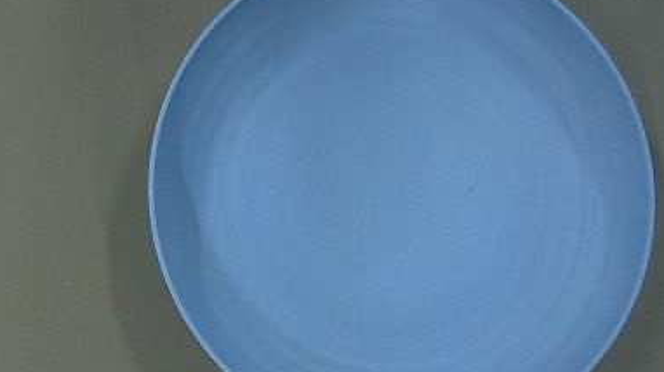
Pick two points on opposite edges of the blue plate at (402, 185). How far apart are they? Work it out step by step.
Actual size ≈ 22.9 cm
Edge pixels: (150, 195), (652, 195)
Size in the image = 652 - 150 = 502 px
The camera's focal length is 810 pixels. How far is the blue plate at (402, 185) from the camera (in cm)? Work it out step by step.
Depth = focal length × actual size / size in the image = 810 × 22.9 / 502 = 37.0 cm
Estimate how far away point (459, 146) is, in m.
0.385
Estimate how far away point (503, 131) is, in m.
0.387
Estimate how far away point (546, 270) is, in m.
0.380
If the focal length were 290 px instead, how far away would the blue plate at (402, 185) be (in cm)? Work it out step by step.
Depth = focal length × actual size / size in the image = 290 × 22.9 / 502 = 13.2 cm
